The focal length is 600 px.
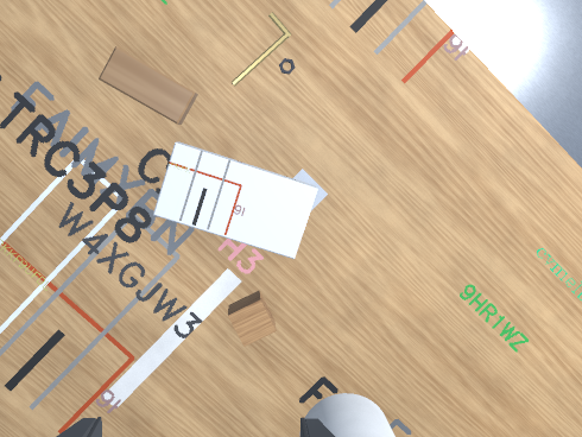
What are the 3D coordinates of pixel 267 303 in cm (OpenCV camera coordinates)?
(-1.7, 6.2, 44.0)

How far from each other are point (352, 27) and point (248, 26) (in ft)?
0.234

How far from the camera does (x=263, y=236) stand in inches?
16.01

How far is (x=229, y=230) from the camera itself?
404 millimetres

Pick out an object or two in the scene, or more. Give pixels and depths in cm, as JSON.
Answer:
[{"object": "cube", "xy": [251, 318], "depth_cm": 41.5}, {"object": "box", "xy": [235, 200], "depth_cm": 40.2}, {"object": "hex key", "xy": [267, 51], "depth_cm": 41.1}, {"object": "block", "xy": [147, 86], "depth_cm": 38.6}]

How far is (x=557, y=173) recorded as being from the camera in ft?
1.454

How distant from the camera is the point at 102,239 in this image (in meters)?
0.424

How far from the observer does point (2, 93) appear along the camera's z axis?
1.326 ft

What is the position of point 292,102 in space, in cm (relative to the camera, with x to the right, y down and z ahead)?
(0.1, -8.1, 42.1)

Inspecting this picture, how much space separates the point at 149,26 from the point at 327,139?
14.5 centimetres

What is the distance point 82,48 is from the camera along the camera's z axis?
40.4 cm

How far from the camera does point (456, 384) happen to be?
0.461 m

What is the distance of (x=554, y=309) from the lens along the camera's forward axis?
0.458m

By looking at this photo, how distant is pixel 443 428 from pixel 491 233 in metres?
0.153

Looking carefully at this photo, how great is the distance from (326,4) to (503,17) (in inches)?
30.45
